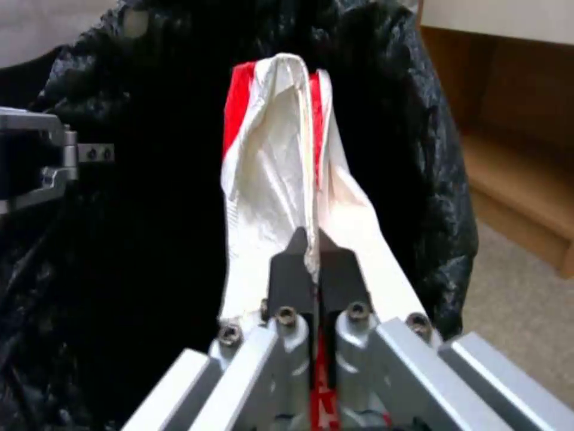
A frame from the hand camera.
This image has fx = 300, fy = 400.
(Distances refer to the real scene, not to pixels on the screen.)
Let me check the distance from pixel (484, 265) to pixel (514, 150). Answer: around 30.9 cm
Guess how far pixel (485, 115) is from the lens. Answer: around 84.9 cm
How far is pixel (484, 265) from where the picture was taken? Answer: around 53.3 cm
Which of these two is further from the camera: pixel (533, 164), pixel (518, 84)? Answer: pixel (518, 84)
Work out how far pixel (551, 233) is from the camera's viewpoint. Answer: around 52.2 cm
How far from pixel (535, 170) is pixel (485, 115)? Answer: around 26.4 cm
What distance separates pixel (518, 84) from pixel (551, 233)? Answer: around 38.9 cm
